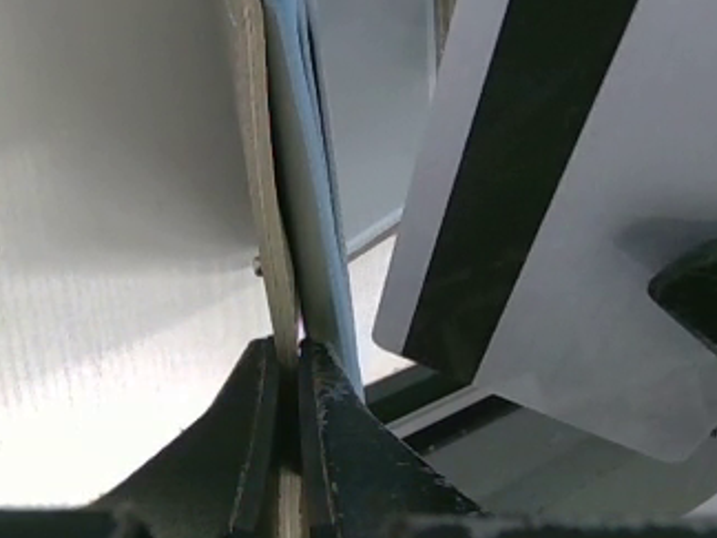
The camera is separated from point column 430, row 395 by 12.3in.
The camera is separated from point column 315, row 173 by 5.0in.
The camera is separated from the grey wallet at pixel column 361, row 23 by 9.0in.
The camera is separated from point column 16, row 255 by 7.9in.
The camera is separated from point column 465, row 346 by 5.6in.
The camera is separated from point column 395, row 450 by 3.7in.
